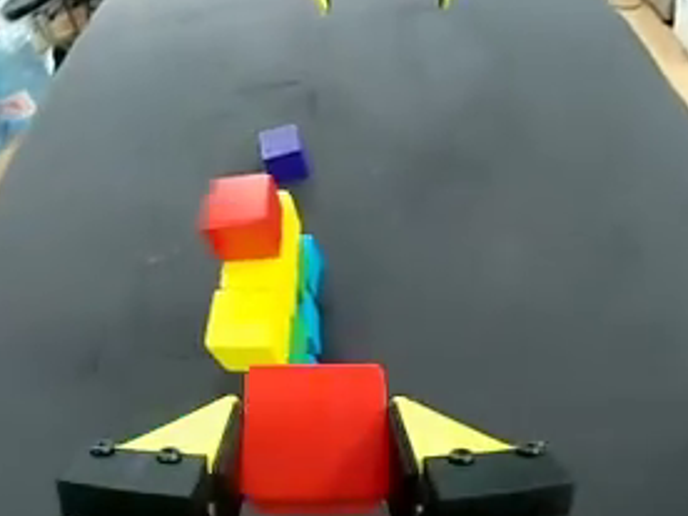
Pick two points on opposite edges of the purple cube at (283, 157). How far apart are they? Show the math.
Real size ≈ 4.6 cm
Edges: (273, 127), (292, 184)
Size in the image = √((292 - 273)² + (184 - 127)²) = 60 px
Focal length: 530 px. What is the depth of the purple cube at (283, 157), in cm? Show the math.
Depth = focal length · real size / size in the image = 530 · 4.6 / 60 = 40.6 cm
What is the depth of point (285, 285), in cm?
25.7
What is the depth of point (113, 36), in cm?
65.3
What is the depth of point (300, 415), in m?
0.101
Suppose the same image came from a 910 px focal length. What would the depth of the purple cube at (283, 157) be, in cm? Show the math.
Depth = focal length · real size / size in the image = 910 · 4.6 / 60 = 69.8 cm
